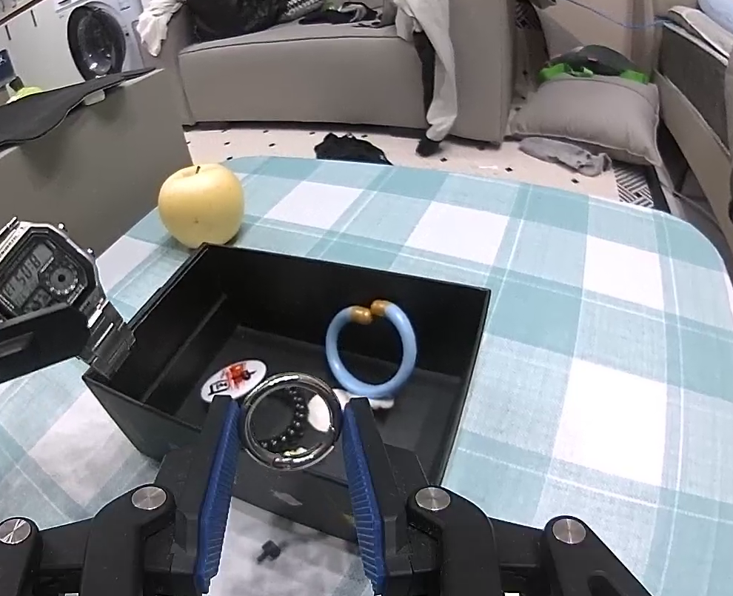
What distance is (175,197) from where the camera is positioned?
13.54 inches

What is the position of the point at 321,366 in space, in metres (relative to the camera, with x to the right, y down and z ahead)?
(-0.027, 0.043, 0.282)

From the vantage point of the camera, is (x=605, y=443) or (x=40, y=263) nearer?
(x=40, y=263)

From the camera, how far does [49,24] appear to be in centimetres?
172.1

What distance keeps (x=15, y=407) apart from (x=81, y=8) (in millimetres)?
2192

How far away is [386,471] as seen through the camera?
8.9 centimetres

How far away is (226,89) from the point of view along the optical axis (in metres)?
1.455

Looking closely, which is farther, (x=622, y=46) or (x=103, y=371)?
(x=622, y=46)

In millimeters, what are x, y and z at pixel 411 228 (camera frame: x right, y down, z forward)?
(40, -60, 393)

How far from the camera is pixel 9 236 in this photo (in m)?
0.121

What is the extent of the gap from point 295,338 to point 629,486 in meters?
0.229

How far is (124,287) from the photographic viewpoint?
358 mm

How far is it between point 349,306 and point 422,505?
18.6cm

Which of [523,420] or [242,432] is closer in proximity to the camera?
[242,432]

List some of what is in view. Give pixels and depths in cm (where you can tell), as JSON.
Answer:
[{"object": "watch", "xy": [38, 278], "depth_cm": 12.4}, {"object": "small black screw", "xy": [269, 549], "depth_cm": 19.1}, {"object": "box", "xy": [457, 393]}, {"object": "silver ring-shaped bangle", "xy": [292, 421]}]

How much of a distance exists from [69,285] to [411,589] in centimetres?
13.8

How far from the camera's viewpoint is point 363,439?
0.101 m

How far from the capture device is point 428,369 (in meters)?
0.273
